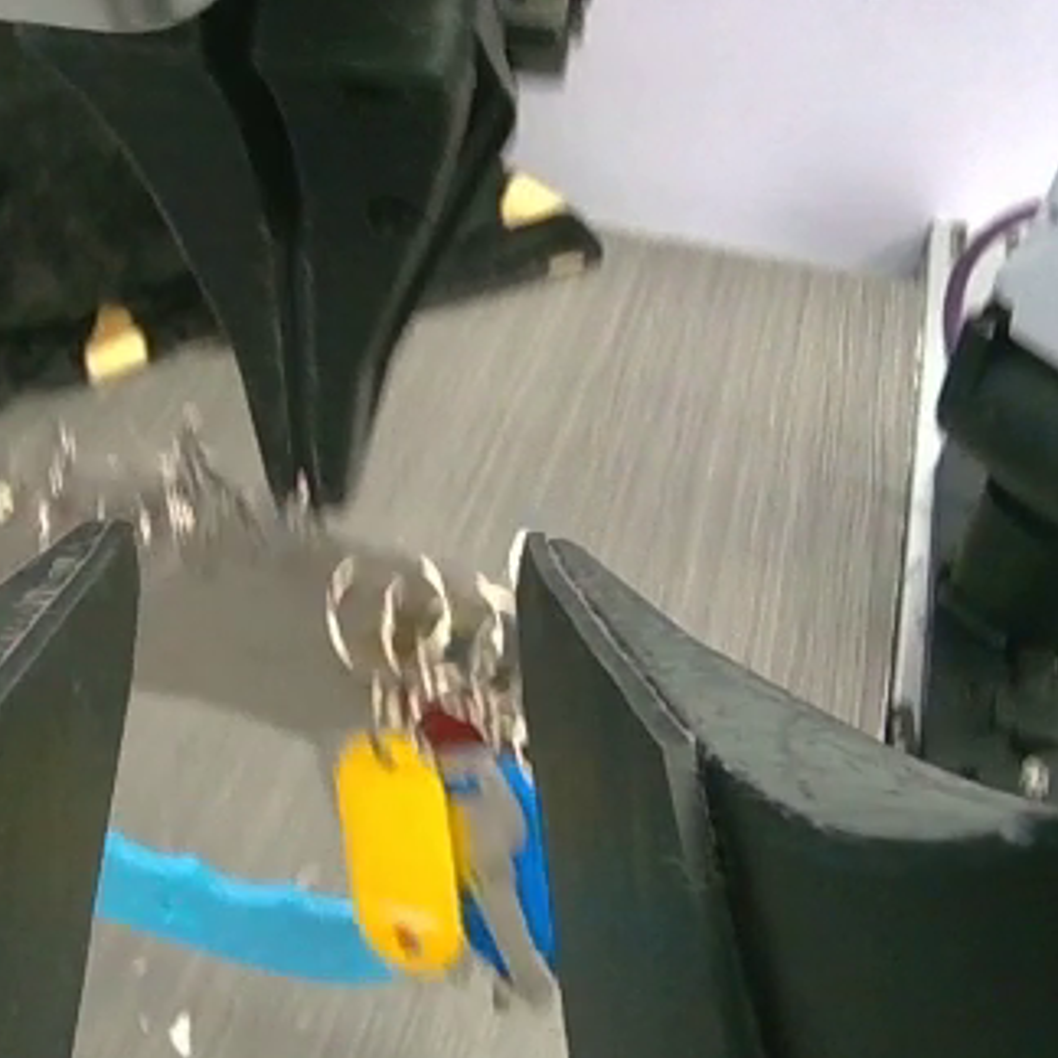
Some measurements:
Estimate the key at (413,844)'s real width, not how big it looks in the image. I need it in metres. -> 0.021 metres
